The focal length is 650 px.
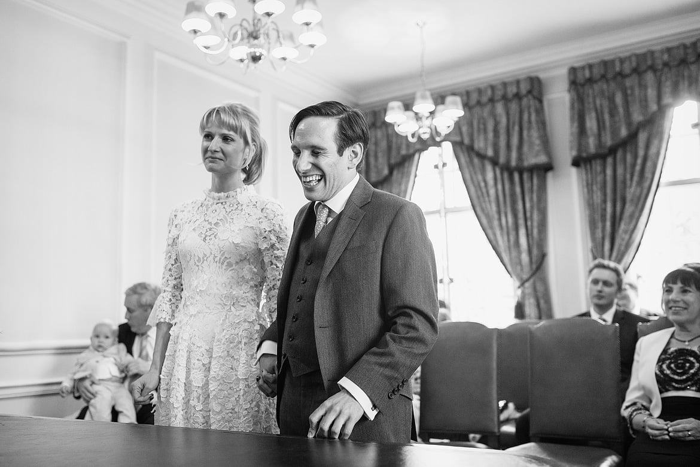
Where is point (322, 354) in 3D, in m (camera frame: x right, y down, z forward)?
(-0.06, 0.26, 1.41)

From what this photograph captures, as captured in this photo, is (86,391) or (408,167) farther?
(408,167)

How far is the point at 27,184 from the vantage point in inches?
160

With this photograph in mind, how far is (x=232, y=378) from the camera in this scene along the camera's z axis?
191cm

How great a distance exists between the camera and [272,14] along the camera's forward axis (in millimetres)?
3771

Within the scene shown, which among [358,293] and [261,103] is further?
[261,103]

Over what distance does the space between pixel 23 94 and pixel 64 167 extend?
52 centimetres

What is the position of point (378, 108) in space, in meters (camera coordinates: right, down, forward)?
(0.33, -1.44, 7.48)

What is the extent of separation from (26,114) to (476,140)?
4217 mm

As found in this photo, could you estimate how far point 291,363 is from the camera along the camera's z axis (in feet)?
4.92

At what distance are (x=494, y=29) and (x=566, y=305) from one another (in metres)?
2.68

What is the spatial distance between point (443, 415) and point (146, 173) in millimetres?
3237

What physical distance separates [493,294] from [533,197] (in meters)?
1.06

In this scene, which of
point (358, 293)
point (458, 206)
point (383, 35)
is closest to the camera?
point (358, 293)

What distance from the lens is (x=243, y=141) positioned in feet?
6.68

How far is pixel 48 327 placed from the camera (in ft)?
13.5

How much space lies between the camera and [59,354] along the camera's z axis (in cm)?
415

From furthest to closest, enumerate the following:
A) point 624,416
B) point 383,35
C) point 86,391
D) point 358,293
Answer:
point 383,35 → point 86,391 → point 624,416 → point 358,293

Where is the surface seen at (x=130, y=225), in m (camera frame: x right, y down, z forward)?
(-1.61, -0.06, 4.74)

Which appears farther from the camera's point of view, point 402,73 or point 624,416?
point 402,73

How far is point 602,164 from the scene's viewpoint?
19.8 ft

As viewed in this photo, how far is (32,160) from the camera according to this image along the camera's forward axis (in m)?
4.11

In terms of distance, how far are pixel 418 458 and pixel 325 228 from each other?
2.75 ft
